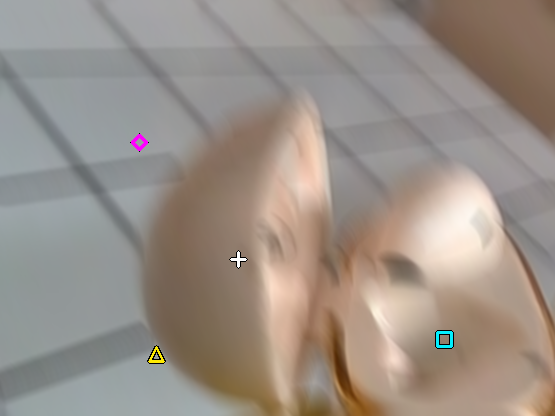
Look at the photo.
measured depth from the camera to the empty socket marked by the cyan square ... 3 in.
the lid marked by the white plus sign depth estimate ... 3 in.
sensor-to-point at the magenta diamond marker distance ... 18 in.
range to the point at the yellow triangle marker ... 14 in.
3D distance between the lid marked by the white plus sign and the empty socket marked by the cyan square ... 1 in.
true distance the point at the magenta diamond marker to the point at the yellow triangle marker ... 6 in.
